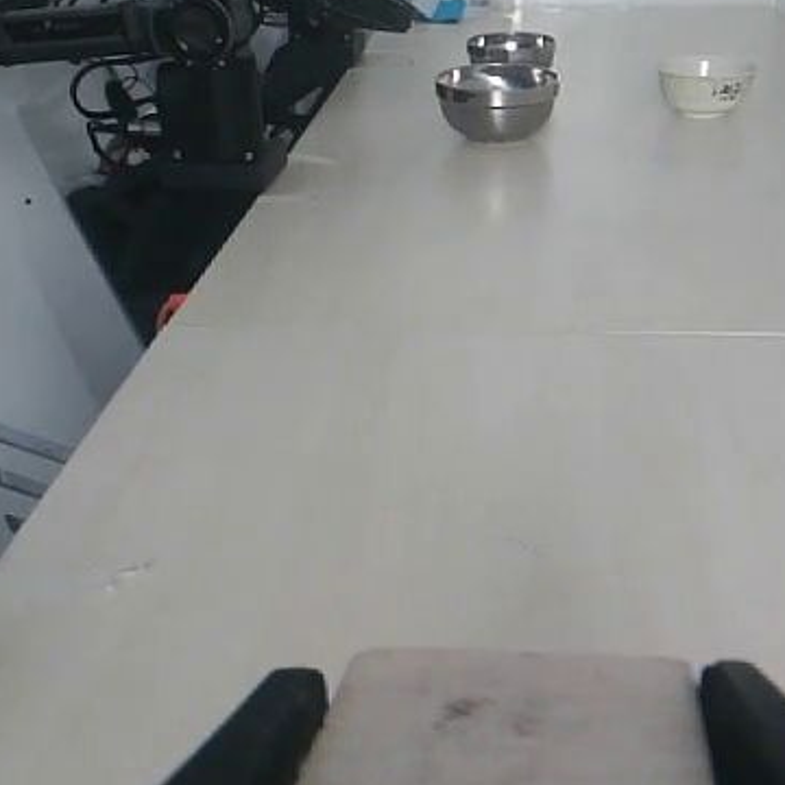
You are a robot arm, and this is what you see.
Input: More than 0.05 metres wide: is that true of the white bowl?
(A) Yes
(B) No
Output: A
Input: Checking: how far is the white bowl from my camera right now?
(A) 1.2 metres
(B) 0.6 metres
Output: A
